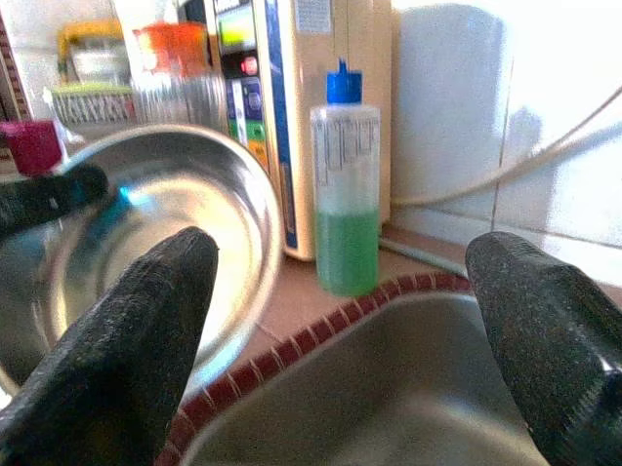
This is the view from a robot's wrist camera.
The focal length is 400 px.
> Compute the norm of the vector from the point at x=110, y=345 to the point at x=23, y=262.
[A] 44.4 cm [B] 20.5 cm
[B]
> How much distance separates the camera from the point at x=568, y=106?
[A] 51.4 cm [B] 35.1 cm [C] 75.4 cm
[B]
> How big is the depth gap between the point at x=23, y=262 and the point at x=571, y=349?
[A] 15.5 cm [B] 26.8 cm
[A]
